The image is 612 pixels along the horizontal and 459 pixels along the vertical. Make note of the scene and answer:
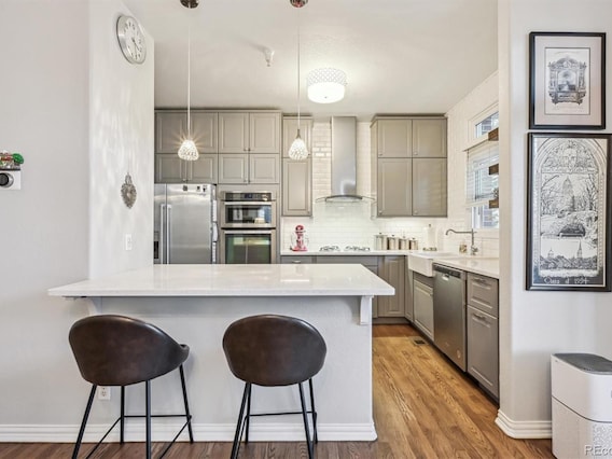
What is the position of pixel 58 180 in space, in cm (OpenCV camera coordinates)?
(-143, -28, 206)

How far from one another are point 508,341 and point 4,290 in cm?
296

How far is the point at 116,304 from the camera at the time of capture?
2010mm

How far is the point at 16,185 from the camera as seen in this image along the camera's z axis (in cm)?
205

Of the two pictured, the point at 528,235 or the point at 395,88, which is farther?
the point at 395,88

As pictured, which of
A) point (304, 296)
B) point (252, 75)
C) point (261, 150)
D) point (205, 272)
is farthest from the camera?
point (261, 150)

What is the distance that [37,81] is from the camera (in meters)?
2.06

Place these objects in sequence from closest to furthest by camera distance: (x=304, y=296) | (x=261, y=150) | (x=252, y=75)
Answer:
(x=304, y=296) < (x=252, y=75) < (x=261, y=150)

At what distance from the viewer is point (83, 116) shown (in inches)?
81.1

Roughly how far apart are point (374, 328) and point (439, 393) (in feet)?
5.69

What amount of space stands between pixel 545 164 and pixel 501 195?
283mm

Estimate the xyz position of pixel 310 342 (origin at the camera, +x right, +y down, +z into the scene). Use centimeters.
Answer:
(2, 48, 152)

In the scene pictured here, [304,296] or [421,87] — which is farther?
[421,87]

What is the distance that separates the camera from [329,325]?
6.60 ft

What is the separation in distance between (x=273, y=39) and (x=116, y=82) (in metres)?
1.25

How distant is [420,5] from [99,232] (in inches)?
101

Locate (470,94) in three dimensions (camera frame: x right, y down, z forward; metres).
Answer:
(1.84, -1.51, 3.95)

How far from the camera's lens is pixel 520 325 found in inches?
81.0

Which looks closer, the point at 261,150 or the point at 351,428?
the point at 351,428

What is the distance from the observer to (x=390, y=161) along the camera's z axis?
15.1ft

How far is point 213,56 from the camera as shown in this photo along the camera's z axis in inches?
123

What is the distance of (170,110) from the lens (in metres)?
4.45

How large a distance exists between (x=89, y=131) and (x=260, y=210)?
7.95 feet
